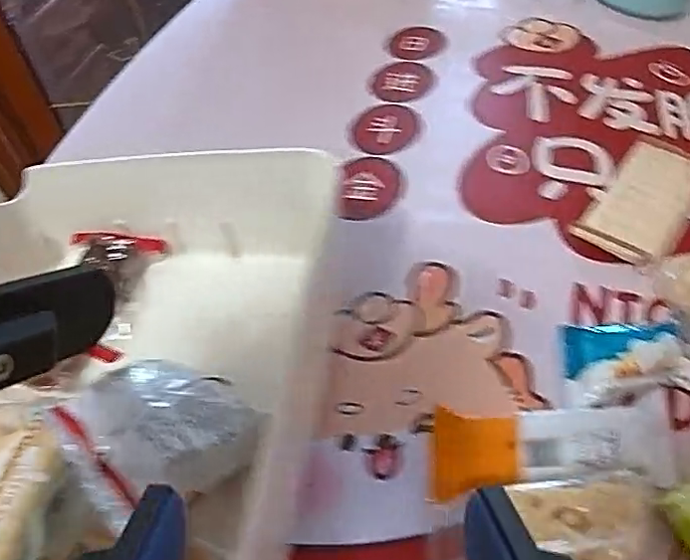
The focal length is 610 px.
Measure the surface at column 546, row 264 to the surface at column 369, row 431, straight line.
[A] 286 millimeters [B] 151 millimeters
[B] 151 millimeters

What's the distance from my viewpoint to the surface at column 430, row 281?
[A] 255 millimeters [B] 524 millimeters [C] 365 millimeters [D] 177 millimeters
[C] 365 millimeters

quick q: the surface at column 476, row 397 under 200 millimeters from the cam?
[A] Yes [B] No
[B] No

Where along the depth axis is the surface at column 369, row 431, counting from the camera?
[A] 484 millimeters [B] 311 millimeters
[B] 311 millimeters

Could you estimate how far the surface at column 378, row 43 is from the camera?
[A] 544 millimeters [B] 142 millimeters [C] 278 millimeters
[A] 544 millimeters

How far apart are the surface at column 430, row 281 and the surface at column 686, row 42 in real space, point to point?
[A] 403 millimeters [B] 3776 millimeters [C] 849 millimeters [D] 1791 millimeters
[A] 403 millimeters

